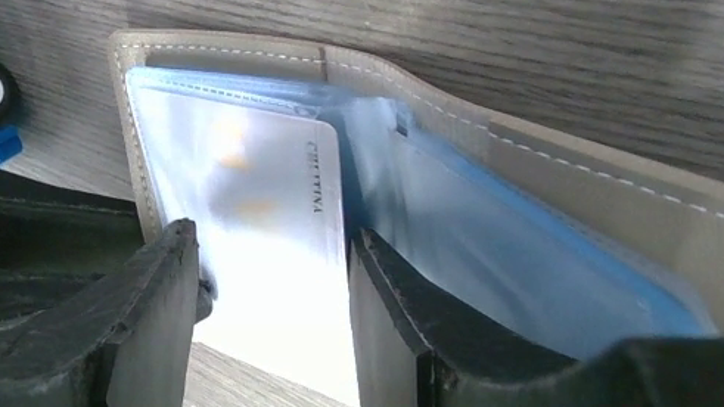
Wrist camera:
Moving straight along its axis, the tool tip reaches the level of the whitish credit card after 0.7 centimetres.
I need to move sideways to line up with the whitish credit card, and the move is 0.6 centimetres to the left.
